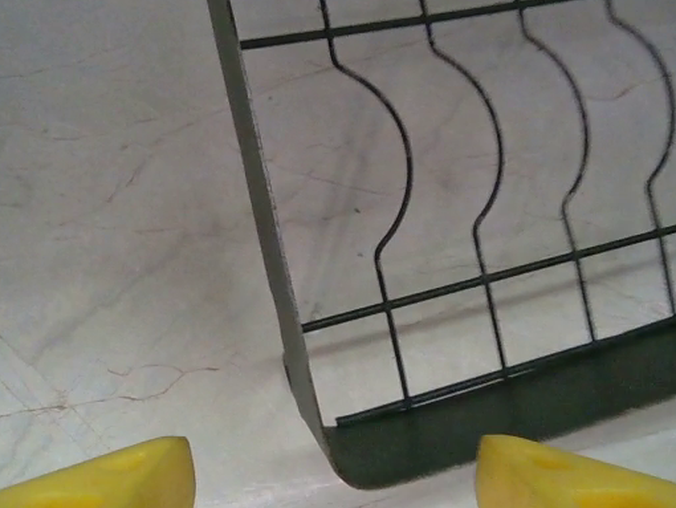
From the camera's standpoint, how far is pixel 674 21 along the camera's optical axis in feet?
0.737

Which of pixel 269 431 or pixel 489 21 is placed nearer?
pixel 269 431

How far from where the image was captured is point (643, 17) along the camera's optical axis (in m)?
0.222

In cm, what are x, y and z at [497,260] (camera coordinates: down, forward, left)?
(0.3, 20.4, -6.2)

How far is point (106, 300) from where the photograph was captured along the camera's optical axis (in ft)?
0.566

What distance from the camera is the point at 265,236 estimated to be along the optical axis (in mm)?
181

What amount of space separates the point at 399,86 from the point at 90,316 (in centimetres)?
13.7

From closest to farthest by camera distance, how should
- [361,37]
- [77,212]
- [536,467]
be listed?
[536,467], [77,212], [361,37]

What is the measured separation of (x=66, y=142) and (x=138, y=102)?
2.7cm

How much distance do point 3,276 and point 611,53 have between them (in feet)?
0.805

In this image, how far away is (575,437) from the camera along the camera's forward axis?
0.210m

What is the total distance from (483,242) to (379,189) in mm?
46

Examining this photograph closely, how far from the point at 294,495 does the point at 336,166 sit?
0.120 metres

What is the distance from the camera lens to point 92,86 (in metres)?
0.174

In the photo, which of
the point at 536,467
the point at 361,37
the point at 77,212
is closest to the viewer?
the point at 536,467

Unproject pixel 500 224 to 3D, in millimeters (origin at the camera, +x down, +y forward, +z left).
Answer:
(-11, 205, -63)

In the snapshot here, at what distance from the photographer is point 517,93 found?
20.8cm

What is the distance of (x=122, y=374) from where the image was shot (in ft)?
0.568

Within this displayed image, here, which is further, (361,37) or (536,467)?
(361,37)

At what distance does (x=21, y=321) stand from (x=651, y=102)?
25.7cm

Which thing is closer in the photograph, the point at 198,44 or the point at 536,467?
the point at 536,467

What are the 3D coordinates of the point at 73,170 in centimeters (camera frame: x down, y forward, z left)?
(-2.8, 17.2, 8.8)

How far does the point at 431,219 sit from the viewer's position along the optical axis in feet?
0.651
